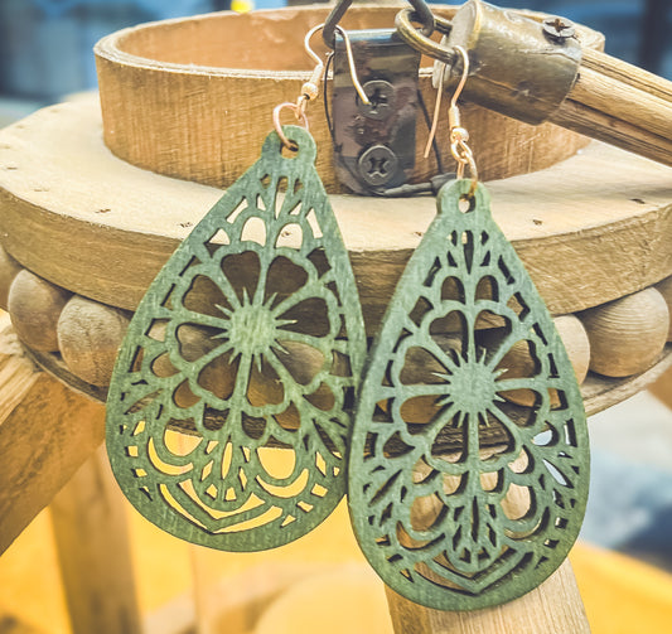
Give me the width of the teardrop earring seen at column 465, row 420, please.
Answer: I'd estimate 1.5 inches.
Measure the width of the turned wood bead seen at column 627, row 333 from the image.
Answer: That'd be about 0.7 inches.
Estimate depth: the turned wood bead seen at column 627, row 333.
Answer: It's about 8.9 inches away.
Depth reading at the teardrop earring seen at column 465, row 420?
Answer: Approximately 8.1 inches.
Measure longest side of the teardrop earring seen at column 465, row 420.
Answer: 3.7 inches end to end.
